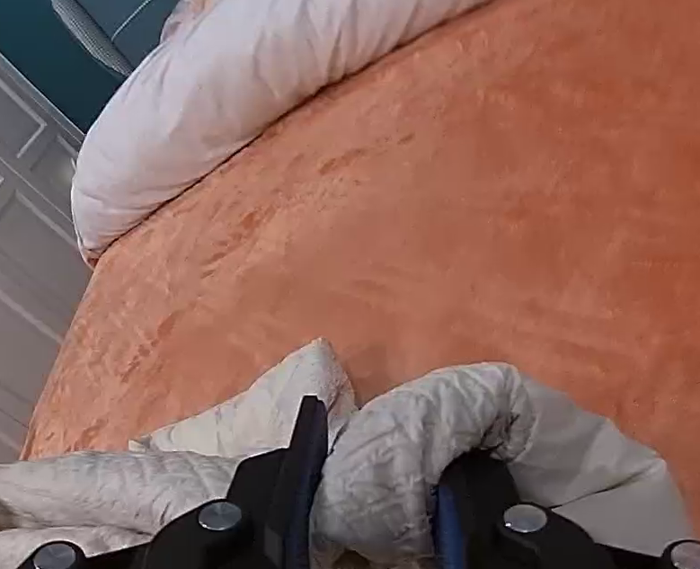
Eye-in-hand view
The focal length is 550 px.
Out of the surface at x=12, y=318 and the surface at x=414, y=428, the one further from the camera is the surface at x=12, y=318.
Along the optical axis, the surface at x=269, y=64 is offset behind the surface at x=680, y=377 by 22.1 inches.
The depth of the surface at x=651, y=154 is 13.5 inches.
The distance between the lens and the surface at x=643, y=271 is 11.6 inches.
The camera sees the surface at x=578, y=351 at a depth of 11.6 inches.
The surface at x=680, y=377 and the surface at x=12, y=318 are 67.0 inches apart.
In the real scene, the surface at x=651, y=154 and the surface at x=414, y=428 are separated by 13.3 inches, point to point.
